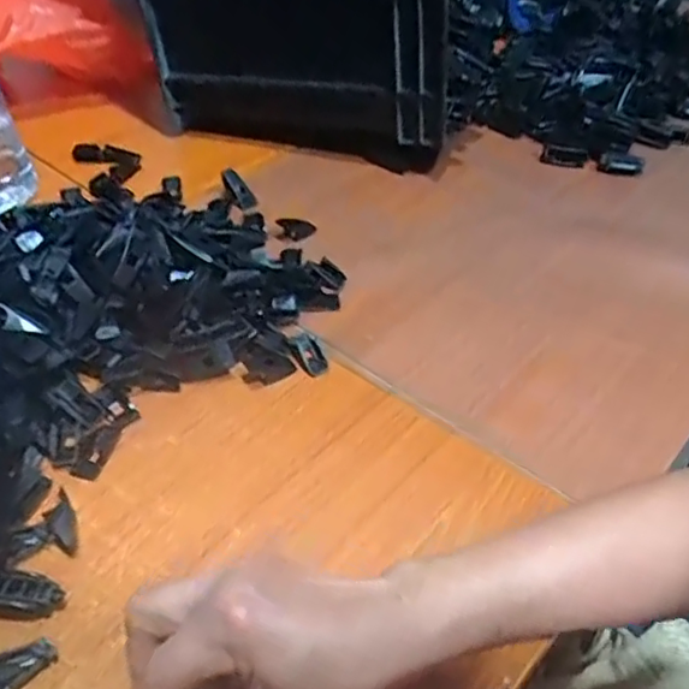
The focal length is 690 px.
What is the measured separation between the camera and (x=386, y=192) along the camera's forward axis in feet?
2.42

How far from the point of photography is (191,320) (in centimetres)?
53.0

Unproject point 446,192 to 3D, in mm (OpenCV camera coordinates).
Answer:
(108, -156, 717)

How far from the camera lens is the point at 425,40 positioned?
25.42 inches

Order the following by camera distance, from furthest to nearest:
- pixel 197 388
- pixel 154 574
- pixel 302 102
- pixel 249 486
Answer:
1. pixel 302 102
2. pixel 197 388
3. pixel 249 486
4. pixel 154 574

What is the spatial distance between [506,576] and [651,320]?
34.5cm

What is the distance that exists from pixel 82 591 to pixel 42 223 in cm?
28.2

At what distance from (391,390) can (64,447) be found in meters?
0.23

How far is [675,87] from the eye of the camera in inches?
35.60

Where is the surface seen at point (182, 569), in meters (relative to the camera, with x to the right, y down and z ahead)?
(-0.095, 0.134, 0.407)

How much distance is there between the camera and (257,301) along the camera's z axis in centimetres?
54.2

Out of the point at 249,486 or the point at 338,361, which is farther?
the point at 338,361

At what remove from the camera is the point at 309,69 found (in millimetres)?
713

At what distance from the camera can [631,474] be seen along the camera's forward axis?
45.2 centimetres

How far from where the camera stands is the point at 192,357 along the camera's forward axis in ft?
1.70

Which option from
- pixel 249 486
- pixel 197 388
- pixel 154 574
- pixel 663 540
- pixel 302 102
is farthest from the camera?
pixel 302 102

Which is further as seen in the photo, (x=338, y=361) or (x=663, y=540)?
(x=338, y=361)

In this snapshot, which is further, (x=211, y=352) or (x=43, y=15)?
(x=43, y=15)

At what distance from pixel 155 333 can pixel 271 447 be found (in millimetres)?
129

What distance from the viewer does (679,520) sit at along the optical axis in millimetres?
322

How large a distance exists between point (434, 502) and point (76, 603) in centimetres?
21.9

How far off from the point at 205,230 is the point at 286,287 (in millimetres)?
105

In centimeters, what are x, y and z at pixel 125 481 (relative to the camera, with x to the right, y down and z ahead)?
(-14.1, 9.0, 45.1)
